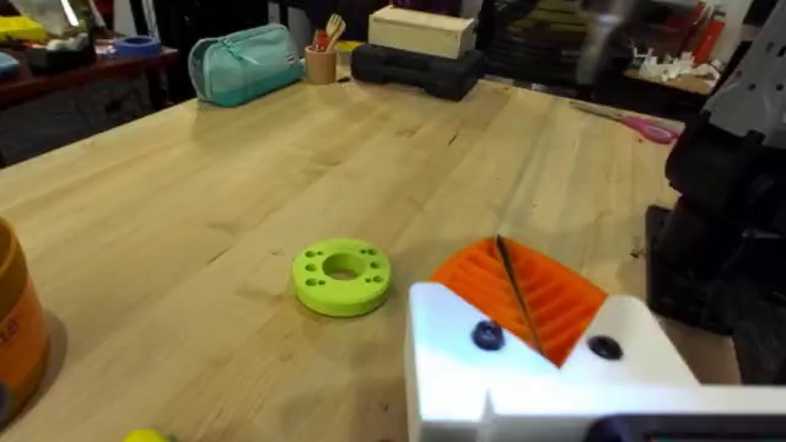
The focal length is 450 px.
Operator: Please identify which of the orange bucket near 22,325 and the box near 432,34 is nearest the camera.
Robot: orange bucket
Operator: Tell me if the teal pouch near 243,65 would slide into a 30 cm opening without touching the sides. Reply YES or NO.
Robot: YES
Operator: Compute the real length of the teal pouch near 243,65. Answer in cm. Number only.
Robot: 19.7
